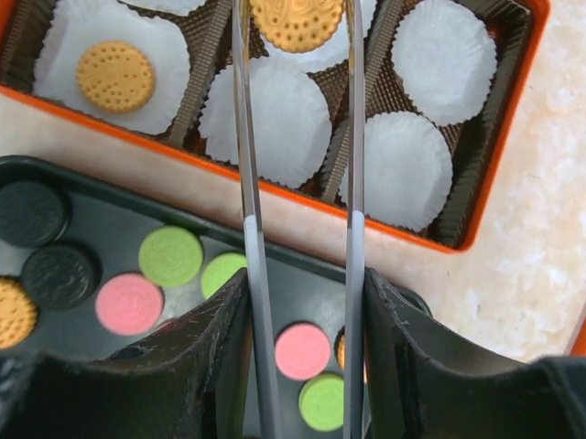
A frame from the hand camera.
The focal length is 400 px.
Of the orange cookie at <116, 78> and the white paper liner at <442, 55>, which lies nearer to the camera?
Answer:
Going with the orange cookie.
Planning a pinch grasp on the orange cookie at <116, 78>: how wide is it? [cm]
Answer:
The orange cookie at <116, 78>: about 4.8 cm.
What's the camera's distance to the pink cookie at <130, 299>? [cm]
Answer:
The pink cookie at <130, 299> sits about 28.1 cm away.
